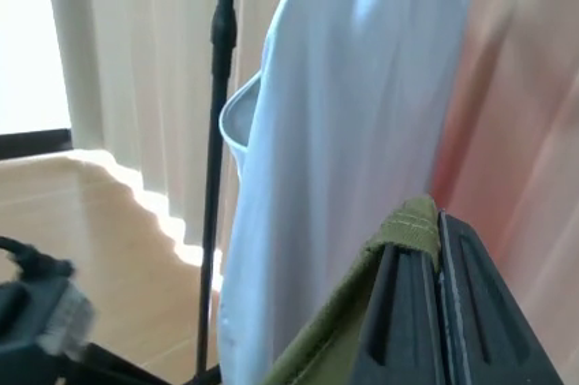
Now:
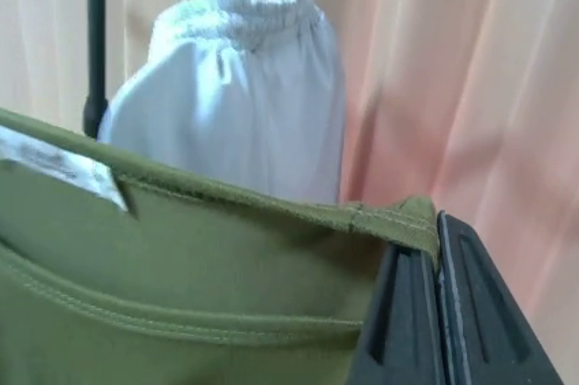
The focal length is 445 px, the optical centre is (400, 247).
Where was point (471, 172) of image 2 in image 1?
out of view
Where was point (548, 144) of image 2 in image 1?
out of view
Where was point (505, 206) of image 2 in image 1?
out of view
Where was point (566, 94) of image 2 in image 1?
out of view
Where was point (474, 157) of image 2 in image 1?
out of view
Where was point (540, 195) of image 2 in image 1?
out of view
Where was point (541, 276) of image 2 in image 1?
out of view
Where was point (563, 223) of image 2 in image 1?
out of view
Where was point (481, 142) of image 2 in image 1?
out of view
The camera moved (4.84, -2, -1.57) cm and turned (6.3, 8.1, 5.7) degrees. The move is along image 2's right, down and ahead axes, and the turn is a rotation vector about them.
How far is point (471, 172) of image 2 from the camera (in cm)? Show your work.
In image 1: out of view, so can't triangulate
Depth ≈ 52.1 cm
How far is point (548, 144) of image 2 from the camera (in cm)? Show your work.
In image 1: out of view, so can't triangulate
Depth ≈ 47.5 cm
